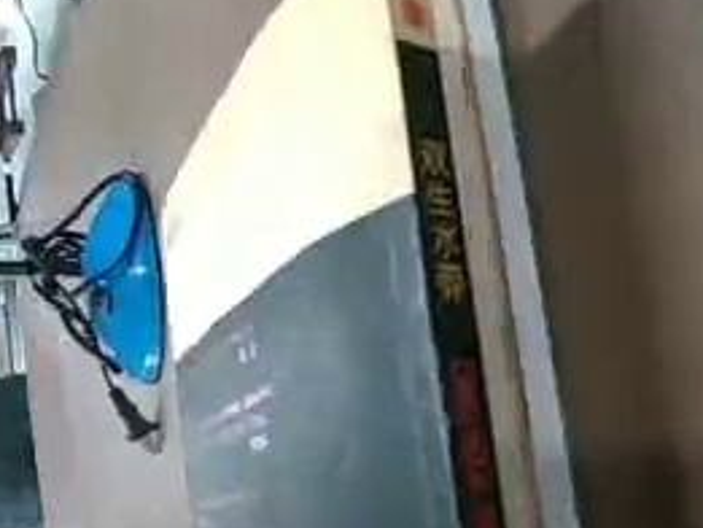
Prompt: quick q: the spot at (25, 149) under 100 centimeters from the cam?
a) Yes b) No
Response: b

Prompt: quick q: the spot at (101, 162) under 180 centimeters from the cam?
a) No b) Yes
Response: b

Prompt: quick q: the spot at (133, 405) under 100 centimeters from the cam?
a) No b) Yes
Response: b

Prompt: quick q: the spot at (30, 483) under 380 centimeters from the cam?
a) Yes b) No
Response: a

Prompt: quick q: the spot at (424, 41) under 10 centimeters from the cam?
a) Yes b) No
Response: b

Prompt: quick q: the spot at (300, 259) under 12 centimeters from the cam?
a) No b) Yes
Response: a

